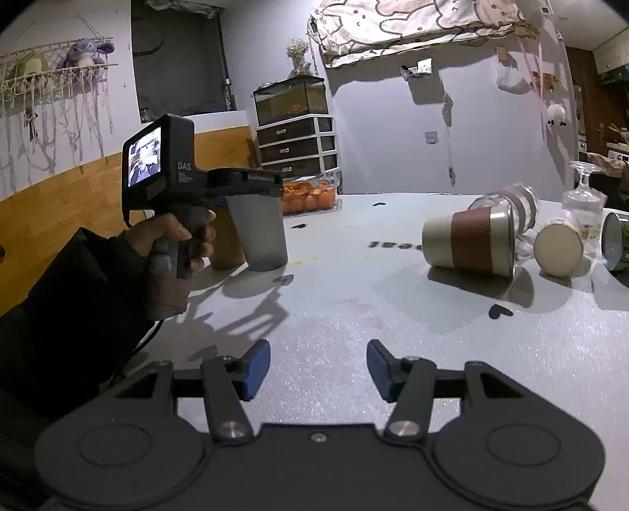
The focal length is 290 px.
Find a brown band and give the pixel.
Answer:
(469, 241)

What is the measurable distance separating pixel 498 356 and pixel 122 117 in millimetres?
1426

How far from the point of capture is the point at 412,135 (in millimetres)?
1150

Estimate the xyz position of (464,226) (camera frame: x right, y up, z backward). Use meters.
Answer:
(0.147, 0.049, -0.274)

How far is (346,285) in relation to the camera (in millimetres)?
328

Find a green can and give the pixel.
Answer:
(615, 245)

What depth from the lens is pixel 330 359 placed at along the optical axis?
0.22 meters

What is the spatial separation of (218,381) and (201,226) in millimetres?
226

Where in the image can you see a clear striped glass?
(507, 200)

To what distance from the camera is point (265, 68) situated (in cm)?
131.1

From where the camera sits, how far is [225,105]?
1.46 meters

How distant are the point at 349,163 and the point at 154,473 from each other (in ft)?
4.81

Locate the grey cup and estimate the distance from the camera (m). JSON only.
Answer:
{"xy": [259, 232], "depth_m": 0.384}

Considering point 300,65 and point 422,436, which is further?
point 300,65

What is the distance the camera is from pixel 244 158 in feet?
5.08

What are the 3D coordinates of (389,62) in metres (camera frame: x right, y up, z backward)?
(0.300, 0.929, -1.020)

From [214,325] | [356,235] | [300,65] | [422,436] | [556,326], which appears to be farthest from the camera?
[300,65]

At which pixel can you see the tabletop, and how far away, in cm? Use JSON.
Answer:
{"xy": [334, 275], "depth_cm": 35.9}

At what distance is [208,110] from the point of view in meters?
1.37

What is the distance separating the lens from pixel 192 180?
22.6 centimetres

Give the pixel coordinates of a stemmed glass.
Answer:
(584, 196)

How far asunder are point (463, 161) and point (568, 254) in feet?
3.36

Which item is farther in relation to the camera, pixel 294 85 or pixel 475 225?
pixel 294 85
